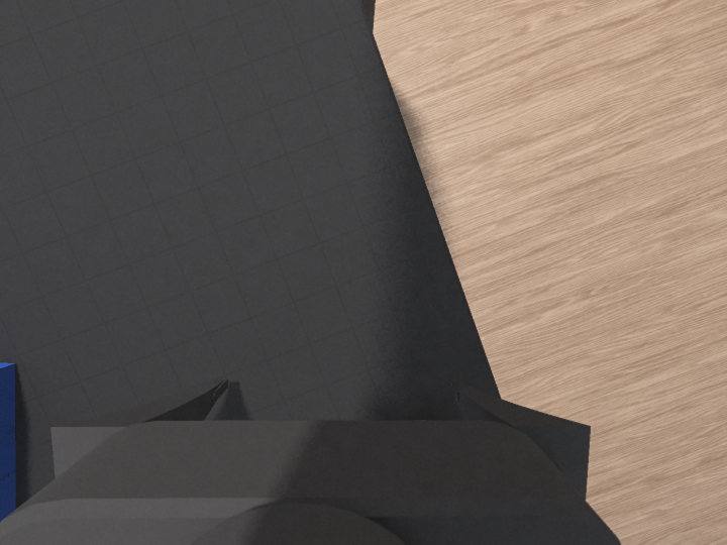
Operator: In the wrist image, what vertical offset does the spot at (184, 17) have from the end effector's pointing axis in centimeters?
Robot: 17.2 cm up
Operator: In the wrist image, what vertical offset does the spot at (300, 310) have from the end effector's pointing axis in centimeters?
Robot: 3.3 cm up
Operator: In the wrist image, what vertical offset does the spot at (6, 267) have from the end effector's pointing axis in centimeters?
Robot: 5.4 cm up
